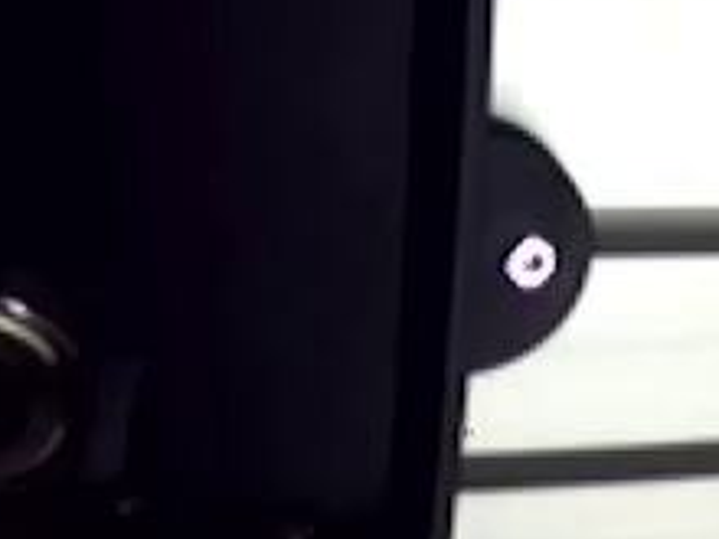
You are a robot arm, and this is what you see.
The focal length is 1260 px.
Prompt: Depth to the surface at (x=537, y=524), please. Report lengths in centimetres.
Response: 24.8 centimetres

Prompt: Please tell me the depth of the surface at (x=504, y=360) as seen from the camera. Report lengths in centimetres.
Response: 21.7 centimetres

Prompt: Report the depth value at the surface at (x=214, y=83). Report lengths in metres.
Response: 0.195 metres

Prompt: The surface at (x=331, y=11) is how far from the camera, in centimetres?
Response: 19.2 centimetres

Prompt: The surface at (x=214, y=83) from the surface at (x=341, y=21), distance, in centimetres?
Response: 2.2 centimetres

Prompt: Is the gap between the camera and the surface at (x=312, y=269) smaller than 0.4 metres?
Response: Yep

